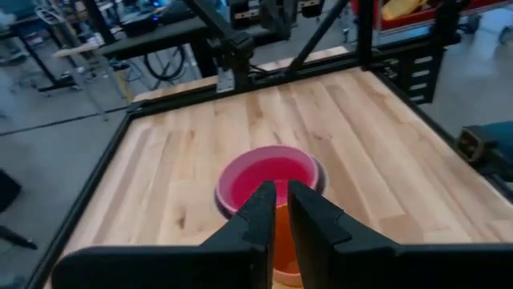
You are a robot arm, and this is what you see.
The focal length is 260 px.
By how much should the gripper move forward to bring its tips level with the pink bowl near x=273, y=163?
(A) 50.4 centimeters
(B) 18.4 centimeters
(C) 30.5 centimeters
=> (C)
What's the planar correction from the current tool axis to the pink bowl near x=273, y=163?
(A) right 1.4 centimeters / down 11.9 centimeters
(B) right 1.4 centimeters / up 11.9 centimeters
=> (A)
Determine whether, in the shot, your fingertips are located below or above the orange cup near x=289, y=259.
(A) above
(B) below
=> (A)
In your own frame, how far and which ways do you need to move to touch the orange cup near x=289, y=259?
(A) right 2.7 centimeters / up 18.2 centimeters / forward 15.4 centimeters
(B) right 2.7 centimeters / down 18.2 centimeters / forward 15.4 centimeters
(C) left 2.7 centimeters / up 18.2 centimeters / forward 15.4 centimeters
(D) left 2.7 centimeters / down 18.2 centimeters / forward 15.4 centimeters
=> (B)
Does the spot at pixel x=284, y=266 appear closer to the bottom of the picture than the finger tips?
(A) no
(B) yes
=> (B)
